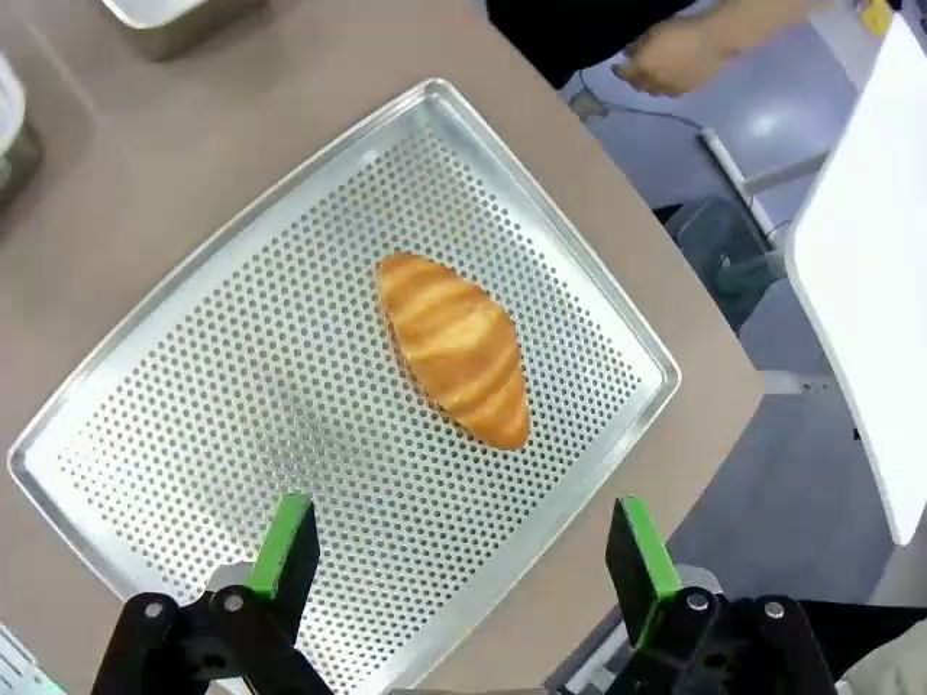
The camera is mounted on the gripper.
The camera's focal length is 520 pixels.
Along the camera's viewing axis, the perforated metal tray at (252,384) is 0.306 meters out.
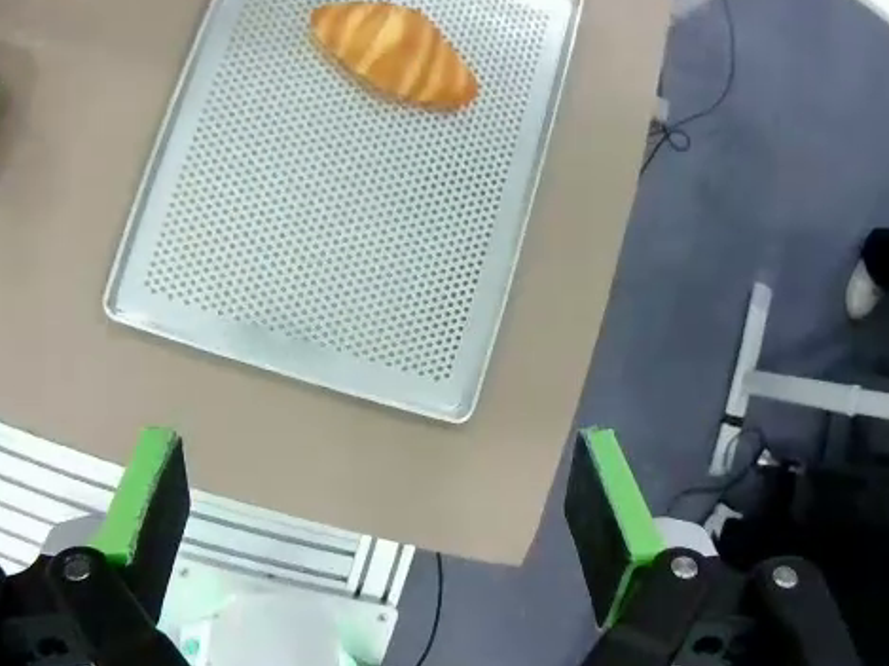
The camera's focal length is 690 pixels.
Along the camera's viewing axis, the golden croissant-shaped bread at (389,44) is 0.513 meters out.
